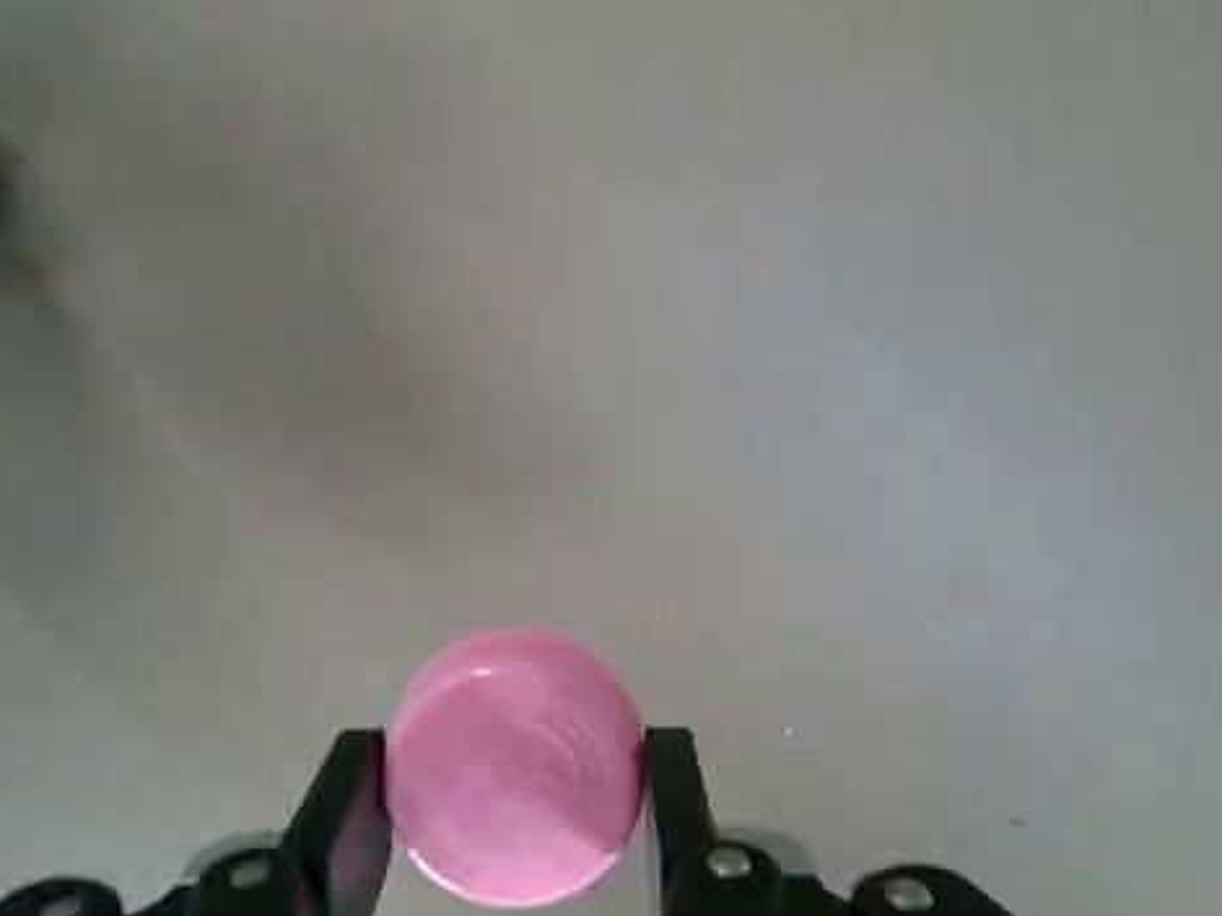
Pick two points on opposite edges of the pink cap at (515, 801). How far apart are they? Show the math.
Actual size ~ 3.9 cm
Endpoints: (515, 631), (515, 906)
Apparent size = 906 - 631 = 275 px
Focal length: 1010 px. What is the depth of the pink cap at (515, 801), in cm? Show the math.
Distance = focal length * actual size / apparent size = 1010 * 3.9 / 275 = 14.3 cm
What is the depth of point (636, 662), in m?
0.28
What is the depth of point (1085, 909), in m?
0.30
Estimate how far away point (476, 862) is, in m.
0.14
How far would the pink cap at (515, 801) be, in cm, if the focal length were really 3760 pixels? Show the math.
Distance = focal length * actual size / apparent size = 3760 * 3.9 / 275 = 53.3 cm
